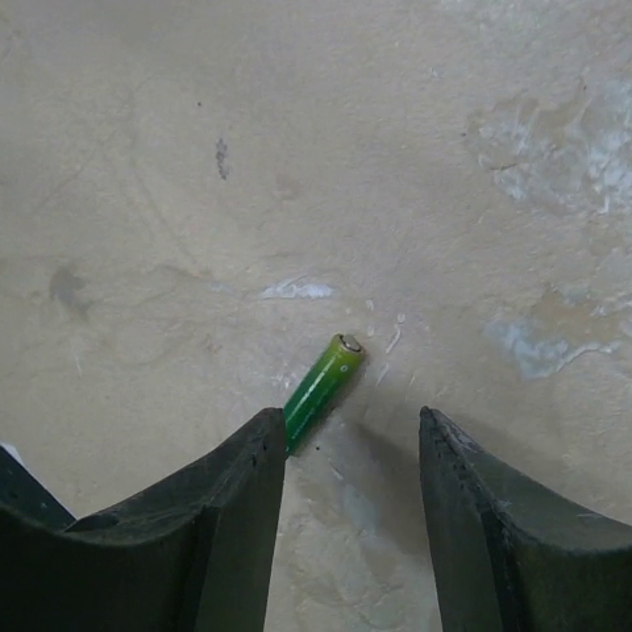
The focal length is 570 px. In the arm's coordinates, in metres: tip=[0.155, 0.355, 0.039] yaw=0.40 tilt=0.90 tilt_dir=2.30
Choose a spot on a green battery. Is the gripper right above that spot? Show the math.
Green battery: at (336, 365)
Where the gripper would land: (377, 414)
Error right in the image ≈ -0.009 m
Error up in the image ≈ 0.015 m
Image right, in the arm's axes = (cos(yaw), sin(yaw)) = (cos(0.40), sin(0.40)) = (0.921, 0.389)
Image up, in the arm's axes = (-sin(yaw), cos(yaw)) = (-0.389, 0.921)
Move = error right · image right + error up · image up = -0.009 · (0.921, 0.389) + 0.015 · (-0.389, 0.921) = (-0.014, 0.010) m
New position = tip + move = (0.155, 0.355) + (-0.014, 0.010) = (0.141, 0.365) m
Length of the move = √((-0.014)² + 0.010²) = 0.017 m
Lined up (within 0.02 m)? 0.017 < 0.02, so yes
